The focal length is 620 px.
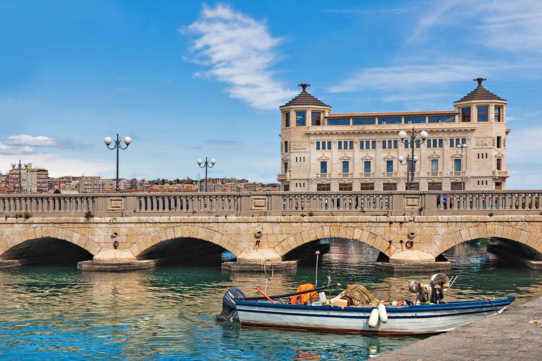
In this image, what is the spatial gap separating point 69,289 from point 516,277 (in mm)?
18523

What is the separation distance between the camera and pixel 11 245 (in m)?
29.9

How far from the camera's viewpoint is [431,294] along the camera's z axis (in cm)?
1694

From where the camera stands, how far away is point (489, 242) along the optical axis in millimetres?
55250

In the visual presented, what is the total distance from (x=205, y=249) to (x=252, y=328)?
21944 mm

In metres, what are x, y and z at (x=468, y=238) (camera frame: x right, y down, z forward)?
(8.52, 2.49, 26.80)

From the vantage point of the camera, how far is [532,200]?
2702 cm

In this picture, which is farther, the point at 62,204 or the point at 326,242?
the point at 326,242

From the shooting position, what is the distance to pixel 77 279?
2722 centimetres

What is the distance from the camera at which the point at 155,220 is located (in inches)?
1134

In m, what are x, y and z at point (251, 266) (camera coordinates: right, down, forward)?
(-0.88, 3.83, 27.75)

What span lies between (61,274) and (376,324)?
715 inches

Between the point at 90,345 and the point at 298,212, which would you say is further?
the point at 298,212

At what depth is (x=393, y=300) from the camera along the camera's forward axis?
21.0m

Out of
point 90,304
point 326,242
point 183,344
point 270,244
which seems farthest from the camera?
point 326,242

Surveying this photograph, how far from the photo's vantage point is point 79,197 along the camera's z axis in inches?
1178

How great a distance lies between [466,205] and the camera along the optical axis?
2758cm

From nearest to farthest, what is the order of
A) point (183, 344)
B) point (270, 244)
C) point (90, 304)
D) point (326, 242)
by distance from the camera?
point (183, 344) → point (90, 304) → point (270, 244) → point (326, 242)

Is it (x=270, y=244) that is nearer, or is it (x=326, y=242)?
(x=270, y=244)

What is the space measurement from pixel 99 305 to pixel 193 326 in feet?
16.0

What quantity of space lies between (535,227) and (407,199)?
543 centimetres

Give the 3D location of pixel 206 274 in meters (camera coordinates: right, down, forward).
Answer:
(-2.97, 4.35, 28.77)

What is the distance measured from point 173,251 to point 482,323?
2250cm
